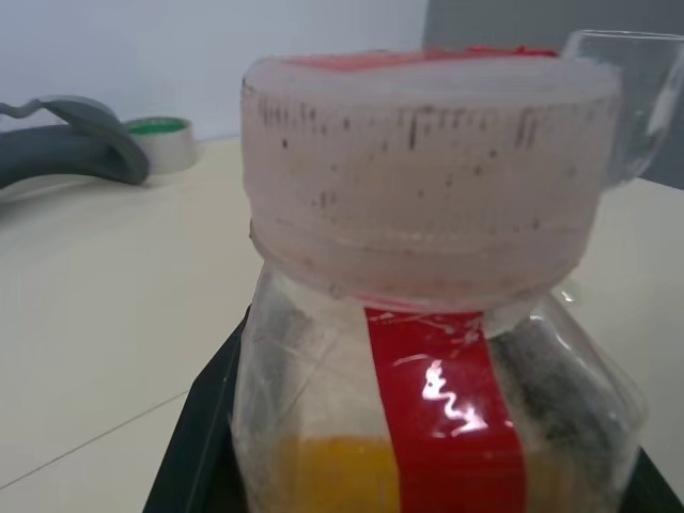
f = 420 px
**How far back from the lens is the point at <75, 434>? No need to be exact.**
Approximately 0.19 m.

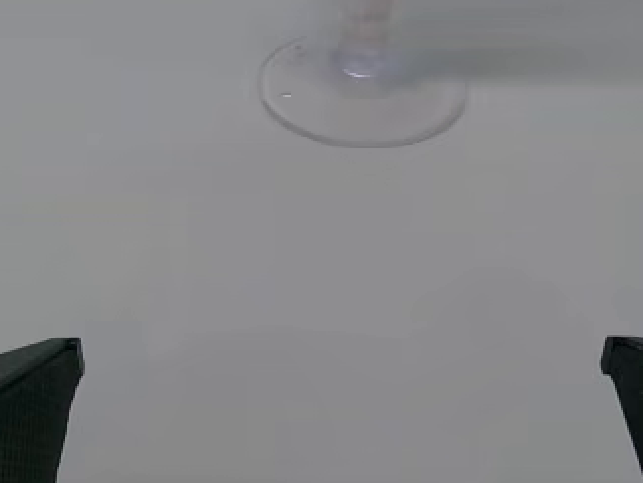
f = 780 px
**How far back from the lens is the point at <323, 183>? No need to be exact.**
Approximately 0.24 m.

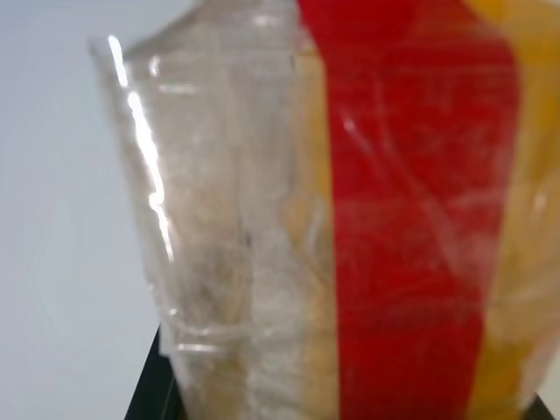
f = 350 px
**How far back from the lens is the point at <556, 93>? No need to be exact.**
Approximately 0.19 m.

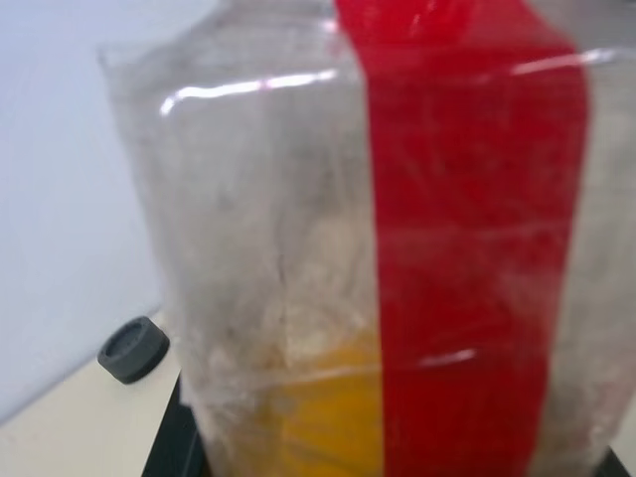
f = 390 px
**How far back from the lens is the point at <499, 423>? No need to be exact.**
Approximately 0.08 m.

